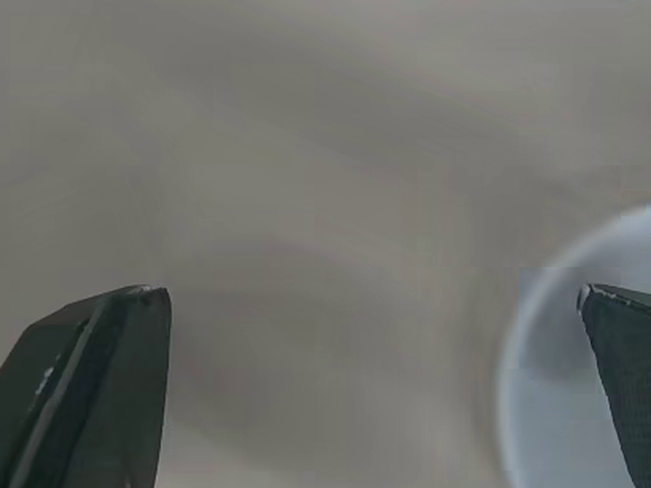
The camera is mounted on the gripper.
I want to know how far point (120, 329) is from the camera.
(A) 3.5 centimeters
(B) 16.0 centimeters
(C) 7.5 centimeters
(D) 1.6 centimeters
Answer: (C)
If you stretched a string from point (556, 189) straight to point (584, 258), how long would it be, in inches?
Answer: 0.5 inches
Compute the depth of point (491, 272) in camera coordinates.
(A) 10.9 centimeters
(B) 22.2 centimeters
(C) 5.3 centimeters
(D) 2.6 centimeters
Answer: (A)
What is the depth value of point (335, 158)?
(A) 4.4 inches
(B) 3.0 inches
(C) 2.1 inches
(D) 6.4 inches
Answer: (A)
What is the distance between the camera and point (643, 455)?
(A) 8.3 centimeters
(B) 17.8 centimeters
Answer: (A)
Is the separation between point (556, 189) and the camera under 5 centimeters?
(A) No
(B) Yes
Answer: (A)
